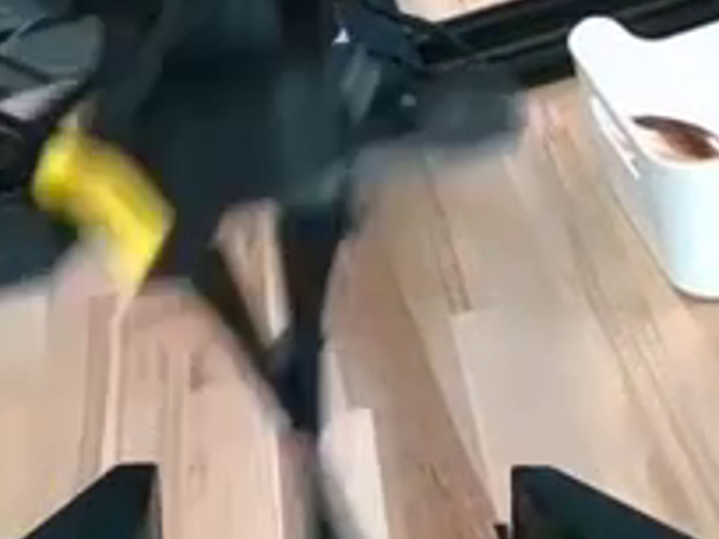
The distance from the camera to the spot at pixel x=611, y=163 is 56.6 centimetres.
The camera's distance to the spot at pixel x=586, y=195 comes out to 60.1 centimetres.
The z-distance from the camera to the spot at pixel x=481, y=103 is 36.2 centimetres.
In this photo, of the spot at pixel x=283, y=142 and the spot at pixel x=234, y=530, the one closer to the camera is the spot at pixel x=283, y=142.
